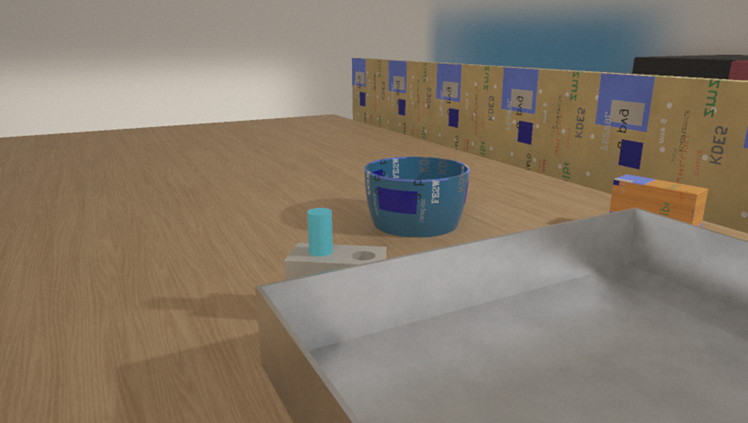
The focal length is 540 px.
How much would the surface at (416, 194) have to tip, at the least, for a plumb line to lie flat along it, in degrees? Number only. 3
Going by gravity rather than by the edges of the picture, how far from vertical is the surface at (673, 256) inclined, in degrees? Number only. 0
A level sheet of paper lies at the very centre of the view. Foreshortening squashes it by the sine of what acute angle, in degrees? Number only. 18
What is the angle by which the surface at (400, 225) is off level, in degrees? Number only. 75
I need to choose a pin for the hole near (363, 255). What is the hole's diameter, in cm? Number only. 1.7
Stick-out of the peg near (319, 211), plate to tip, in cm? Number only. 3.1
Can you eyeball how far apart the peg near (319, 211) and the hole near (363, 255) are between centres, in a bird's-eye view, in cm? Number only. 3.2
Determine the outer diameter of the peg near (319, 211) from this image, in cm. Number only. 1.7
